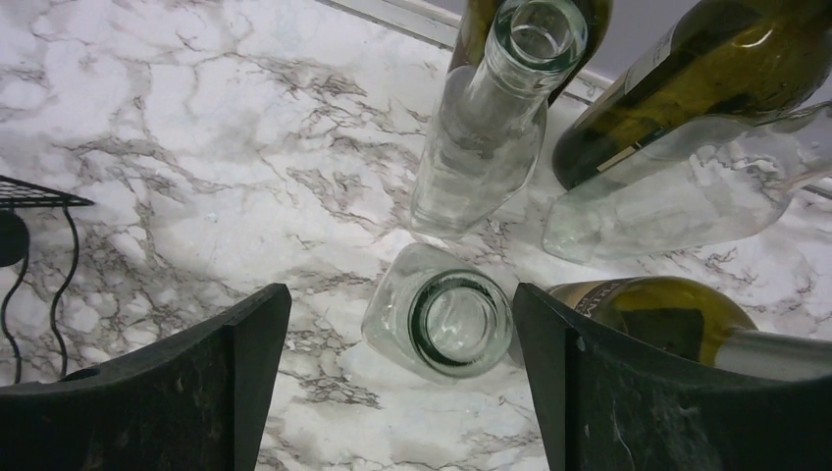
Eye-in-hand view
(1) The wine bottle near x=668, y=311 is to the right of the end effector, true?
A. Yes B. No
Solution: A. Yes
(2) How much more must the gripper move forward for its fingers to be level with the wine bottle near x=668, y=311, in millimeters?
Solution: 11 mm.
